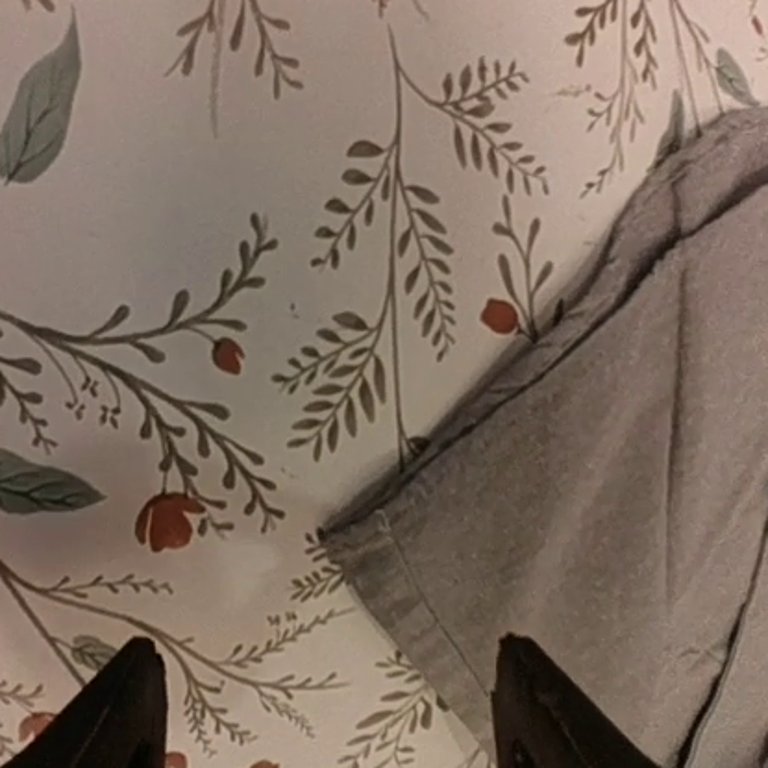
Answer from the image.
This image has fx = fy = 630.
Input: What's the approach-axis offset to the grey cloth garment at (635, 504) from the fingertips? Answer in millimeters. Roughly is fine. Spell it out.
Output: Seventy-five millimetres.
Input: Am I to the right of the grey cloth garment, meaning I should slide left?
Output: Nope.
